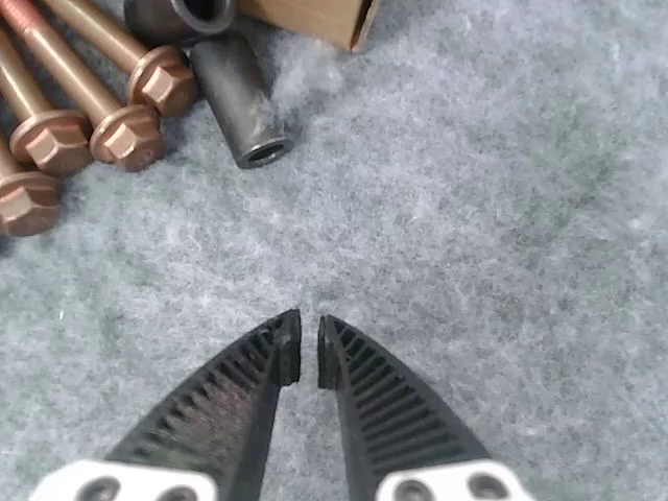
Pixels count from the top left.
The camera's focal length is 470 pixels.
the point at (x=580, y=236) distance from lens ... 147 mm.
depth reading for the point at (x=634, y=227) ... 148 mm.
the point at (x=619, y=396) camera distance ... 143 mm.
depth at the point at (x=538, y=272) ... 145 mm.
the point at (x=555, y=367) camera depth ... 142 mm.
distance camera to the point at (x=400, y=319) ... 140 mm.
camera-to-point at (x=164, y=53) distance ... 127 mm.
